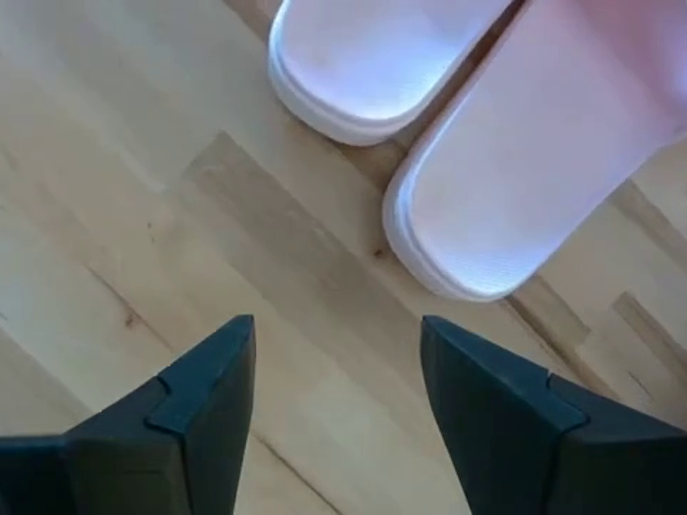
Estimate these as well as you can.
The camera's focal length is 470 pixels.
From where the picture was taken, the spot at (351, 46) is about 0.20 metres away.
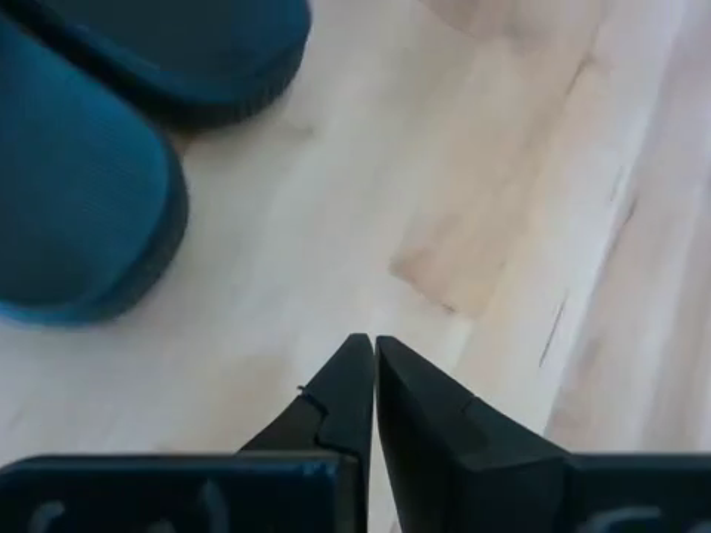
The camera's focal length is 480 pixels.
From where the picture was taken, the spot at (151, 221) is about 0.14 metres away.
